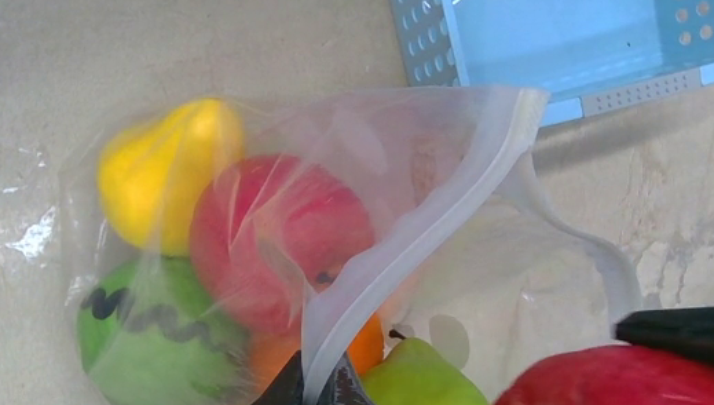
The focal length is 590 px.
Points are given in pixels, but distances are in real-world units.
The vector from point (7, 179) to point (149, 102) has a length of 83 millimeters.
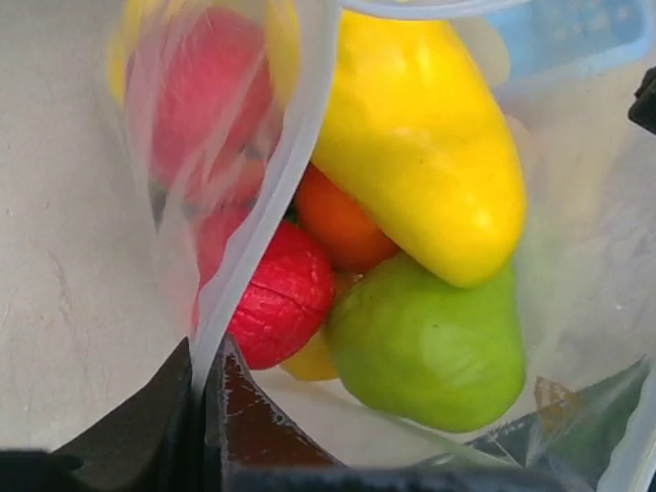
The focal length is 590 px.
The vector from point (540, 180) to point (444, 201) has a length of 319 millimeters.
